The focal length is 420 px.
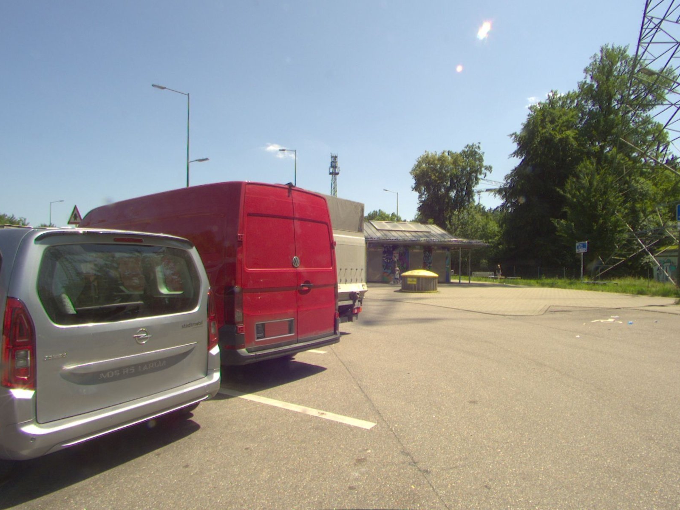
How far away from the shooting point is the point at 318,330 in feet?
19.3

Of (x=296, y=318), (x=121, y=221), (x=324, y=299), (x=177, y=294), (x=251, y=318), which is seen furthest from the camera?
(x=121, y=221)

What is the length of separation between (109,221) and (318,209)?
369cm

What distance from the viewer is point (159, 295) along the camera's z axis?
438cm

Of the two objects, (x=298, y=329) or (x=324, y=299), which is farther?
(x=324, y=299)

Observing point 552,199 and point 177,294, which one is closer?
point 177,294

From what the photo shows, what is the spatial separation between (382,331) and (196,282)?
20.7 ft

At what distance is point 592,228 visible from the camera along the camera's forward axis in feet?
99.6

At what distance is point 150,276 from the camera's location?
439 centimetres

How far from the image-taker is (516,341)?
8188 millimetres

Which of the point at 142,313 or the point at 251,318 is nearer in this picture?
the point at 142,313

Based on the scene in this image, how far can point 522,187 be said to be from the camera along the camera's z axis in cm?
4841

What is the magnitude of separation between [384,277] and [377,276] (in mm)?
584

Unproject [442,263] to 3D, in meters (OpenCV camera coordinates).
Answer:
(7.50, 0.60, 30.05)

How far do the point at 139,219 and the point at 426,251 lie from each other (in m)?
25.1

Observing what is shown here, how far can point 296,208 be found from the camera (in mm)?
5656

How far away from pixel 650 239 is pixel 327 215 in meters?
47.6

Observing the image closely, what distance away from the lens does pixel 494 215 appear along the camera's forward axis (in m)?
54.5

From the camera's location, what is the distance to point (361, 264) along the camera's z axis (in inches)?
372

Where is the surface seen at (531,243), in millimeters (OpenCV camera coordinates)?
(24580, -1369, 52151)

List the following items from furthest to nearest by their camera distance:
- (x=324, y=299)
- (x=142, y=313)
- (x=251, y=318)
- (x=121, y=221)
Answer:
(x=121, y=221), (x=324, y=299), (x=251, y=318), (x=142, y=313)

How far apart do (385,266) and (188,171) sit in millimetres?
14368

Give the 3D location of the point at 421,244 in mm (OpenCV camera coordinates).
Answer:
(5569, -685, 28210)
